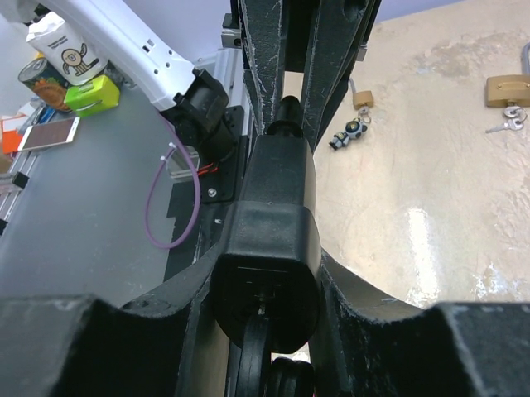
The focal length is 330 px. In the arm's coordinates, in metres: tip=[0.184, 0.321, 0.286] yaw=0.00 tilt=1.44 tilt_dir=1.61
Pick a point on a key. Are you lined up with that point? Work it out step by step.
Key: pixel (514, 124)
Spot straight below the gripper: (339, 340)
Offset right in the picture ≈ 0.262 m
Offset up in the picture ≈ 0.252 m
Picture right, in the arm's axes = (cos(yaw), sin(yaw)) = (cos(0.00), sin(0.00)) = (1.000, 0.000)
Picture up, in the arm's axes = (-sin(yaw), cos(yaw)) = (0.000, 1.000)
Move = offset right × picture right + offset up × picture up = 0.262 × (1.000, 0.000) + 0.252 × (0.000, 1.000) = (0.262, 0.252) m
Goal = tip + move = (0.184, 0.321) + (0.262, 0.252) = (0.446, 0.573) m
Length of the move = √(0.262² + 0.252²) = 0.364 m
Lined up (within 0.02 m)? 0.364 ≥ 0.02, so no
